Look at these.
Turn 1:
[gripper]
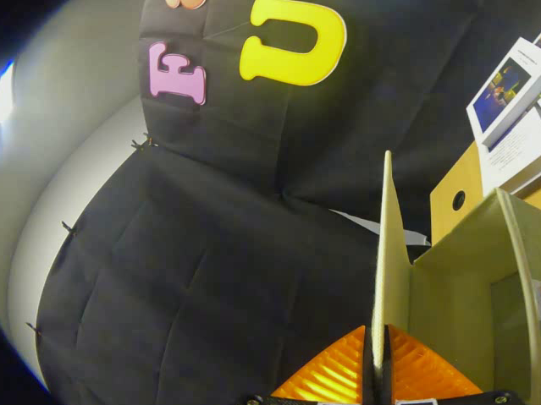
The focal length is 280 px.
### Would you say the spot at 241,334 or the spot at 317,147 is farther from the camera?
spot at 317,147

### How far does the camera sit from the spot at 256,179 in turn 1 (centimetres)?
113.3

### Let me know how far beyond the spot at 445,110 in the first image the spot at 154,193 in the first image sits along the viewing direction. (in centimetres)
44.0

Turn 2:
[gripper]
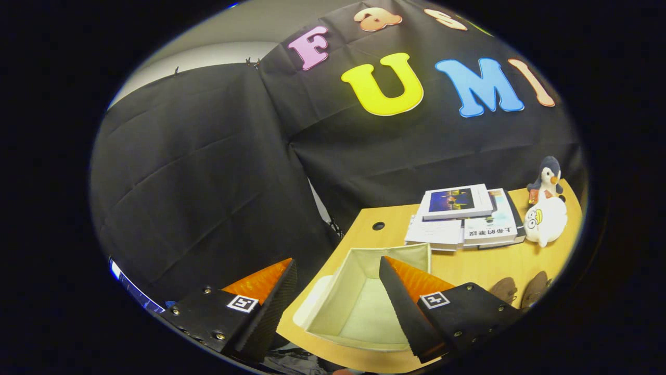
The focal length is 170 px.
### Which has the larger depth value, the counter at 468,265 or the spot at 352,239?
spot at 352,239

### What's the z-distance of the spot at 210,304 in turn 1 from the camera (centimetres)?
78.5

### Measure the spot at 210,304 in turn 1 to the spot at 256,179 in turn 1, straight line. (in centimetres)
58.3

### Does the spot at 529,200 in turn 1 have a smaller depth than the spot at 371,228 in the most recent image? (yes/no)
yes

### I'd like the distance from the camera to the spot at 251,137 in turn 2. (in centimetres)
72.7

